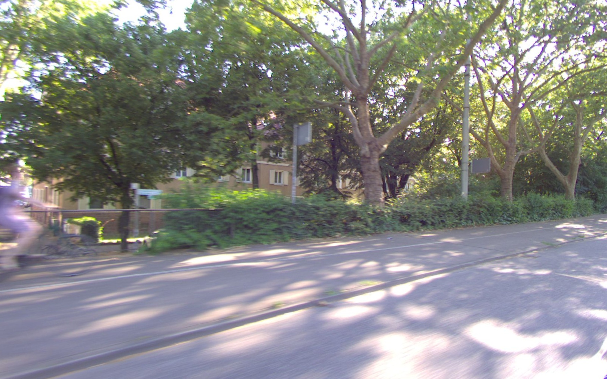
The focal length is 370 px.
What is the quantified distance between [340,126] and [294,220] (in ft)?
66.0

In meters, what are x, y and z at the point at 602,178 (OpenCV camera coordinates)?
(29.41, -1.06, 35.69)

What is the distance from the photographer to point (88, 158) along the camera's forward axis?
19.4 meters

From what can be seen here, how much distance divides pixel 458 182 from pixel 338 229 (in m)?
9.92

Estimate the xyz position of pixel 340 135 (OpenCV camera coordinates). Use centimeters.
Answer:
(305, -430, 3057)

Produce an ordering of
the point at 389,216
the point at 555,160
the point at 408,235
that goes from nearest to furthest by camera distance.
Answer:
the point at 408,235
the point at 389,216
the point at 555,160

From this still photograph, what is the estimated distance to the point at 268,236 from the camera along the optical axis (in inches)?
420

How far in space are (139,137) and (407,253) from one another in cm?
1221

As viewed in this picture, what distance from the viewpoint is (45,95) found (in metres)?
19.6

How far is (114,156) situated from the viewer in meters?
21.3

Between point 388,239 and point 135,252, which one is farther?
point 388,239

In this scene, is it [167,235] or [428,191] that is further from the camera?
[428,191]

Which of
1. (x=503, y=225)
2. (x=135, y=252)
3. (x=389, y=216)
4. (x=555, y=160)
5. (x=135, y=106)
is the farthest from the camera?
(x=555, y=160)

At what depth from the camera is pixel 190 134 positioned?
19.3m

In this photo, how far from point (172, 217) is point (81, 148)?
32.1 ft

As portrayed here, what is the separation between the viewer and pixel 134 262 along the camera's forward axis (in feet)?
24.3

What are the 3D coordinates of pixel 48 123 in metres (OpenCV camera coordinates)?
(-11.72, -2.90, 17.48)

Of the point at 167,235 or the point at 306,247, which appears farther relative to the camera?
the point at 306,247

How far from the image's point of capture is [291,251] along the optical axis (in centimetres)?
913

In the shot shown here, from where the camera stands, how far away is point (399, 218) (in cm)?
1434

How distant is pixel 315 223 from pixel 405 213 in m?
4.12

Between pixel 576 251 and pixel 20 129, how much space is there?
21.6m

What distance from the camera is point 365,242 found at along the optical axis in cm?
1108
